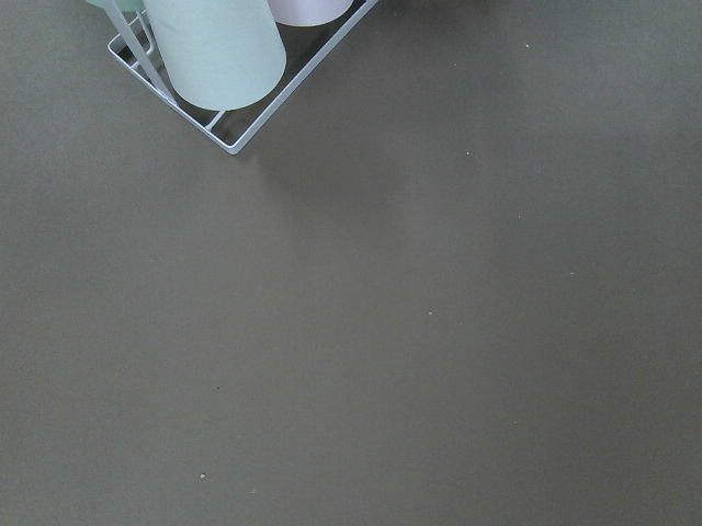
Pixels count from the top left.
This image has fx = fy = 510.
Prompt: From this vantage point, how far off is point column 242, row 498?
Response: Depth: 37.0cm.

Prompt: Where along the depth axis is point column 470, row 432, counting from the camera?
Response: Roughly 38.4cm.

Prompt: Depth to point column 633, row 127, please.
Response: Roughly 42.9cm.

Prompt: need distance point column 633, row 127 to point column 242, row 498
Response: I get 43.0cm.

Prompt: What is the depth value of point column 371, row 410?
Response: Depth: 38.3cm.

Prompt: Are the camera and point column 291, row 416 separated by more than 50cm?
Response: No.

